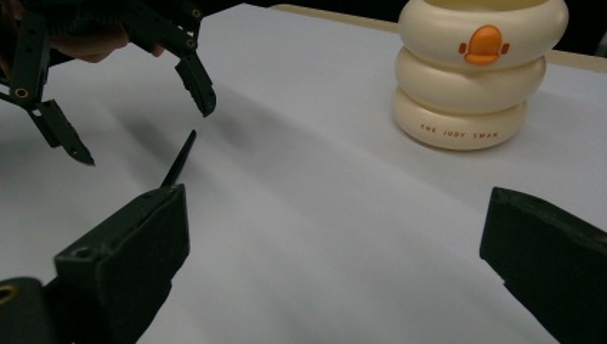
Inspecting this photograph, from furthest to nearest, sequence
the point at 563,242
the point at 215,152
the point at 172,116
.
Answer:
the point at 172,116 > the point at 215,152 > the point at 563,242

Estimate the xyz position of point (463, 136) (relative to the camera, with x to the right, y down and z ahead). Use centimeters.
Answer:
(11.6, -2.5, 22.5)

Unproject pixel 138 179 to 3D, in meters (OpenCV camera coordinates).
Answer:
(-0.138, 0.007, 0.259)

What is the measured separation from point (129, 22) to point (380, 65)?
0.883ft

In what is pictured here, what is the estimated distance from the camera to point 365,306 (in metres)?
0.161

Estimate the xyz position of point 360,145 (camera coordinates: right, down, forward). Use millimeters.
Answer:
(48, -22, 261)

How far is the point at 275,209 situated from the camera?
0.218 meters

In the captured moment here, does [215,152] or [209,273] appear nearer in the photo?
[209,273]

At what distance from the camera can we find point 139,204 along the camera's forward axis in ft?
0.237

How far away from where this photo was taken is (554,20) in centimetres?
18.1

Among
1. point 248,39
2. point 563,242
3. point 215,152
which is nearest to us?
point 563,242

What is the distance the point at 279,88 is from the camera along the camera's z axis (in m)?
0.352

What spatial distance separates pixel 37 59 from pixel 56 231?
0.126 meters

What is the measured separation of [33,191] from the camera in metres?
0.264

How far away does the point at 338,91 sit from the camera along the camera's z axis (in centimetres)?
33.4

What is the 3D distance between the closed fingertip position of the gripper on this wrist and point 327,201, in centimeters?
10.7

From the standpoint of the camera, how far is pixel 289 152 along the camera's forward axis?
0.865 ft

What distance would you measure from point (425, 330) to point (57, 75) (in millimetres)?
568

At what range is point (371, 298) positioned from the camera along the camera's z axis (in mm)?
164

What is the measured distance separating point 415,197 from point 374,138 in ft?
0.236

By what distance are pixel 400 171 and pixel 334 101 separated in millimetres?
119

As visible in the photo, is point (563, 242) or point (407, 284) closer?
point (563, 242)

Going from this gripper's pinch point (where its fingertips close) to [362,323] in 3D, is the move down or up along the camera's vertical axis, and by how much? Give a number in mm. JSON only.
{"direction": "down", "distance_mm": 69}

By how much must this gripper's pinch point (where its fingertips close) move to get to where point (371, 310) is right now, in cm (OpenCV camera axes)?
(2.6, 6.5, 4.7)

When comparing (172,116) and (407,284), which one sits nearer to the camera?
(407,284)

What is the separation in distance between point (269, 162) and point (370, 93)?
0.450 feet

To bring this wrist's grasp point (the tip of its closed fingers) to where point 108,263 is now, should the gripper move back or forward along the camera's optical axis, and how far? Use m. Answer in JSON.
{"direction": "back", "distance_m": 0.059}
